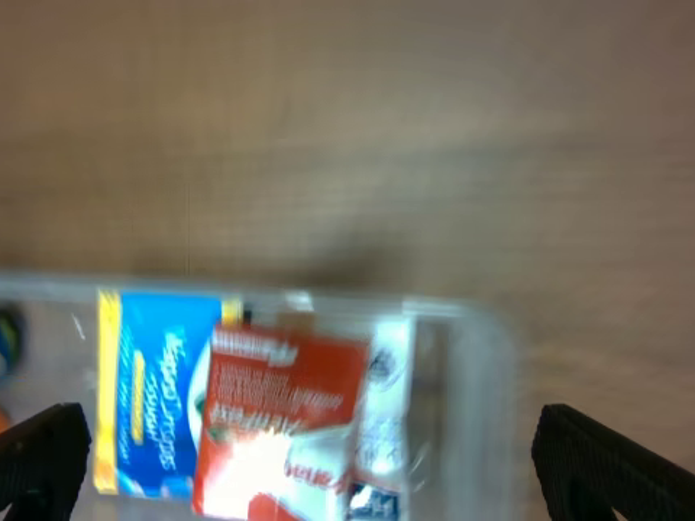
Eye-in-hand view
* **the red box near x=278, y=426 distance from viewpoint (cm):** 18.2
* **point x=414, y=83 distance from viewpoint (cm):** 24.4
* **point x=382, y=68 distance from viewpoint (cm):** 24.4
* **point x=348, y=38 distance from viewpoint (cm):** 24.3
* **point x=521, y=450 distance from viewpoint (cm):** 26.0
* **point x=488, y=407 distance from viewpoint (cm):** 25.8
